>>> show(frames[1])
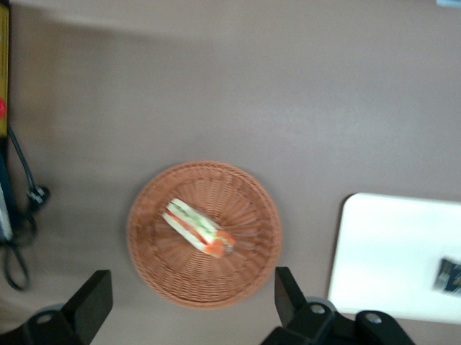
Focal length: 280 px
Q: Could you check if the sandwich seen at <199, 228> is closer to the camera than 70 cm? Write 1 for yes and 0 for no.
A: 1
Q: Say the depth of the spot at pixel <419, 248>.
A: 59.9 cm
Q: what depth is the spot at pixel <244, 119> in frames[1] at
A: 56.5 cm
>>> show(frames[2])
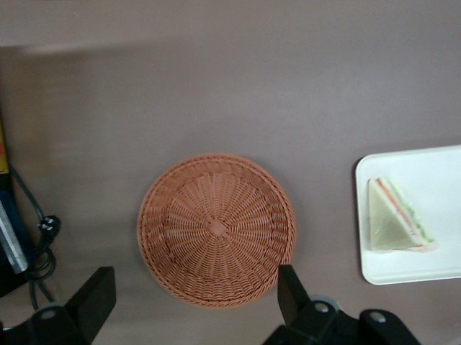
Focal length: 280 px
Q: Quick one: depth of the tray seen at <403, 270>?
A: 56.1 cm
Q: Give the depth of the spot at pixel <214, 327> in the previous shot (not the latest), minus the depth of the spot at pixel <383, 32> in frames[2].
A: 8.1 cm
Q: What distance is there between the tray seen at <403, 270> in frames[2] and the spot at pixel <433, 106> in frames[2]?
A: 32.9 cm
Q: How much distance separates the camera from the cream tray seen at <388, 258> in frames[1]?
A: 60.0 cm
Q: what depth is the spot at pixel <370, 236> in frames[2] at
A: 55.6 cm
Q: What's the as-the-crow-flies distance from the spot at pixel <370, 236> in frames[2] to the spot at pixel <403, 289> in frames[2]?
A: 13.3 cm
